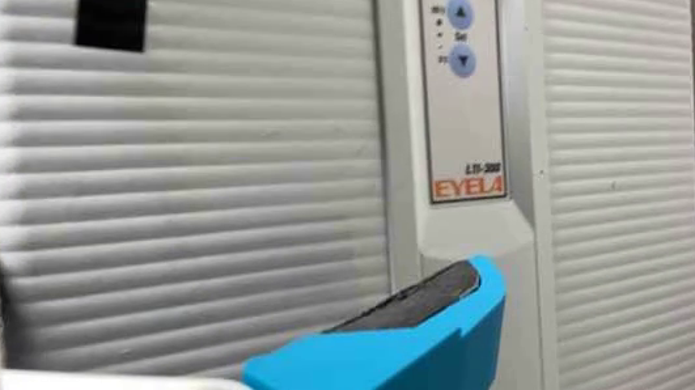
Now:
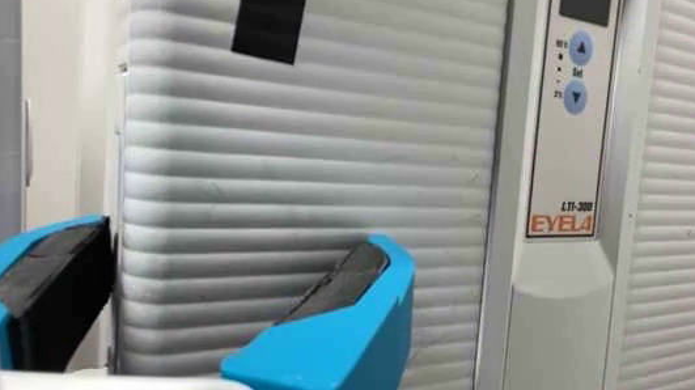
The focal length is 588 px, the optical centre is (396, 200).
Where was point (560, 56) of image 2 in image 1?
[439, 22]
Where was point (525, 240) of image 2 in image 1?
[430, 206]
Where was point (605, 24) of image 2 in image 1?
out of view
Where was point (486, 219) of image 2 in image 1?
[381, 188]
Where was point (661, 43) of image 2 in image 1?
[547, 0]
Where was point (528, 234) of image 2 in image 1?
[432, 201]
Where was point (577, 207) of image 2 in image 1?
[484, 169]
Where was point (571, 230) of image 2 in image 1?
[480, 193]
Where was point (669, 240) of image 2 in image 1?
[591, 194]
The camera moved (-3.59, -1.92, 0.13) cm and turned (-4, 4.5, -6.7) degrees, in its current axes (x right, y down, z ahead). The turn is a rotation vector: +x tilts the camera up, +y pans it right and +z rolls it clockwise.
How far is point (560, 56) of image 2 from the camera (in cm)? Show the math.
Same point in image 1: (439, 22)
Lens distortion: small
Without the rotation = (439, 22) rotated by (4, -4.5, 6.7) degrees = (417, -19)
Shift in x = 417 - 560 = -143 px
Pixels from centre = 417 - 396 = 21 px
Depth = (focal length * move right - pixels from centre * move ahead) / shift = (588 * (-3.59) - 21 * 0.13) / (-143) = (-2110.92 - 2.73) / (-143) = -2113.65 / (-143) = 14.8 cm
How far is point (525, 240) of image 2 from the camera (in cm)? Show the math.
Same point in image 1: (430, 206)
Lens distortion: small
Without the rotation = (430, 206) rotated by (4, -4.5, 6.7) degrees = (385, 166)
Shift in x = 385 - 525 = -140 px
Pixels from centre = 385 - 396 = -11 px
Depth = (focal length * move right - pixels from centre * move ahead) / shift = (588 * (-3.59) - (-11) * 0.13) / (-140) = (-2110.92 - (-1.43)) / (-140) = -2109.49 / (-140) = 15.1 cm
